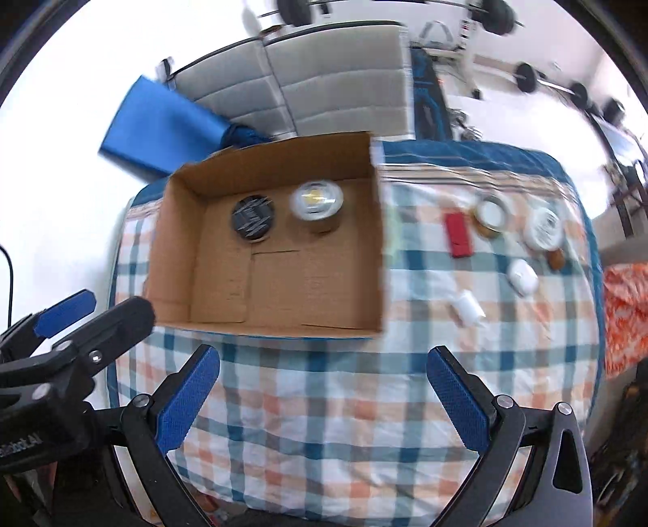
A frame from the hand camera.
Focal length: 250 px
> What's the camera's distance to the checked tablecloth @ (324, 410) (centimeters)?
31.9
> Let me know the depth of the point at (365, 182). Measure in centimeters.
37.2
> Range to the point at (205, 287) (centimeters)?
39.7
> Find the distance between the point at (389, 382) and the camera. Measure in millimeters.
310
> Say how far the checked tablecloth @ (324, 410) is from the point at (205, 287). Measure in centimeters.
27.6
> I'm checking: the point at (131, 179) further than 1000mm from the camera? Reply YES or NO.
NO
